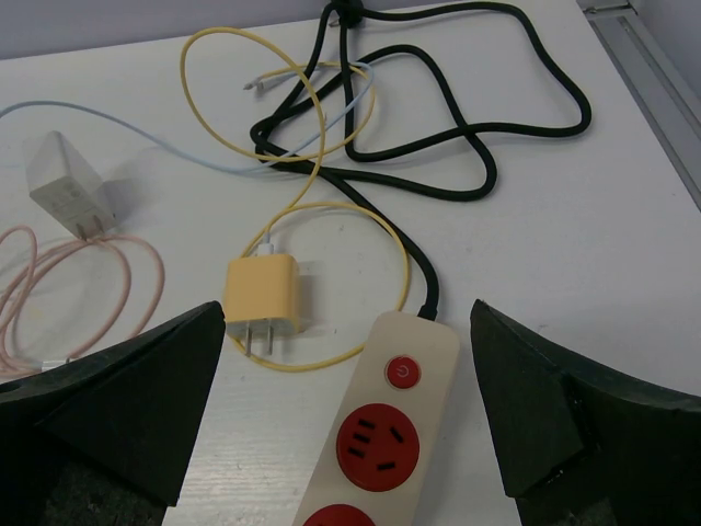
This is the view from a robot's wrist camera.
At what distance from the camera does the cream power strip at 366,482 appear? 18.2 centimeters
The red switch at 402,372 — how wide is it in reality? 1.6 centimeters
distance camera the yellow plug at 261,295 24.3 centimeters
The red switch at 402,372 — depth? 20.7 centimeters
